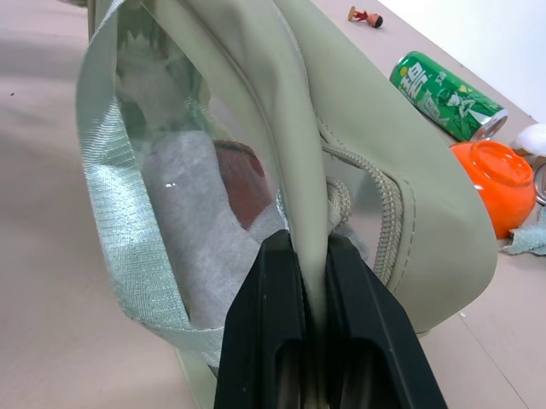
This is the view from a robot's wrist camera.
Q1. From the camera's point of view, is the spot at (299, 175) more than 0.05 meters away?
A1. Yes.

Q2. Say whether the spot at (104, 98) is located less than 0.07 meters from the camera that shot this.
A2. No.

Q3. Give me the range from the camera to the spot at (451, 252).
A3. 0.090 meters.

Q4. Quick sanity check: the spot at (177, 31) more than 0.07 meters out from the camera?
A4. Yes.

